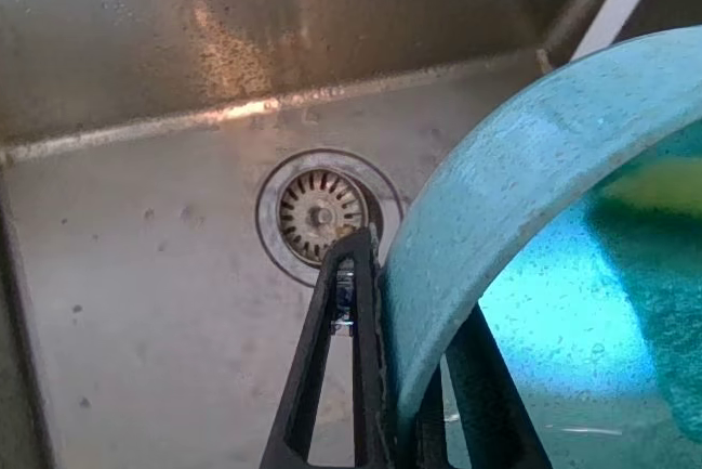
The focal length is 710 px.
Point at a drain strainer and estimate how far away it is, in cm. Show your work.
Pixel: (322, 197)
Endpoints: (284, 241), (351, 181)
Apparent size = sqrt((351 - 284)**2 + (241 - 181)**2) = 90 px
Real size ~ 7.3 cm
Distance from the camera = focal length * real size / apparent size = 710 * 7.3 / 90 = 57.6 cm
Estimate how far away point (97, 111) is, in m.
0.510
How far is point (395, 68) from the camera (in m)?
0.573
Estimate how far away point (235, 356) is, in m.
0.515
